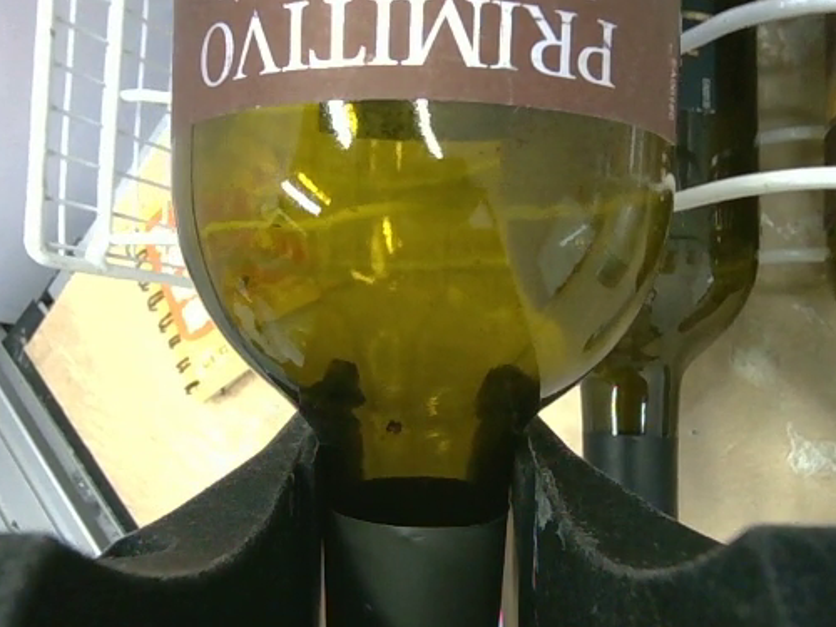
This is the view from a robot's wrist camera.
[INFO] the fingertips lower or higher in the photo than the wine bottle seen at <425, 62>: lower
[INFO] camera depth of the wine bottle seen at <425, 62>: 81 mm
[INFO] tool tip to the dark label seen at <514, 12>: 86 mm
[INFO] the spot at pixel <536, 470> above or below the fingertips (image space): below
